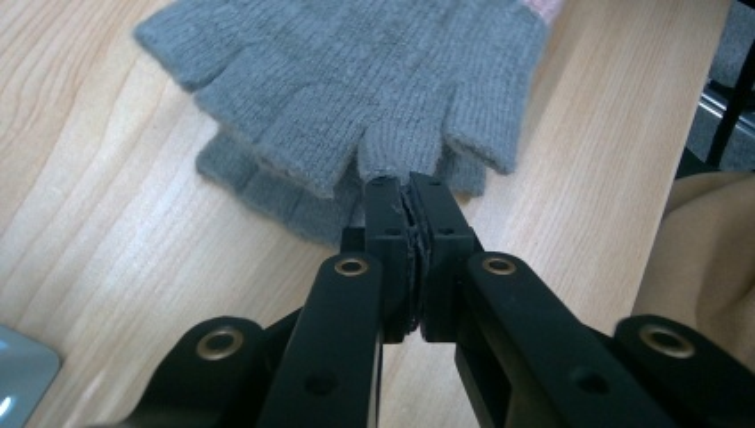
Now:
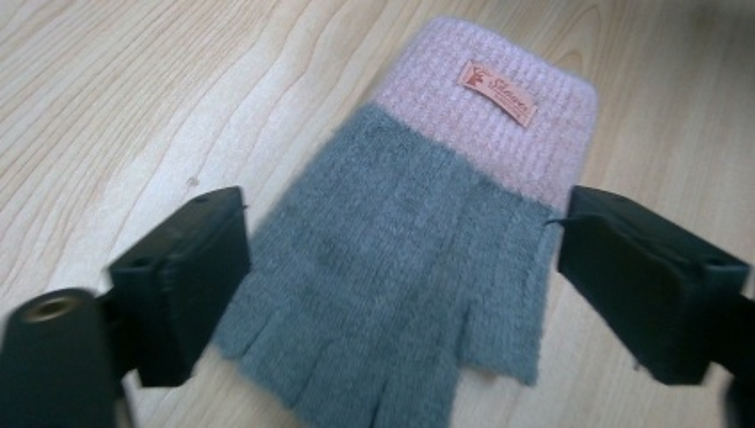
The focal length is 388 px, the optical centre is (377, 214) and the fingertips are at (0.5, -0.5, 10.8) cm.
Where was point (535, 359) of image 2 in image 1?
[513, 151]
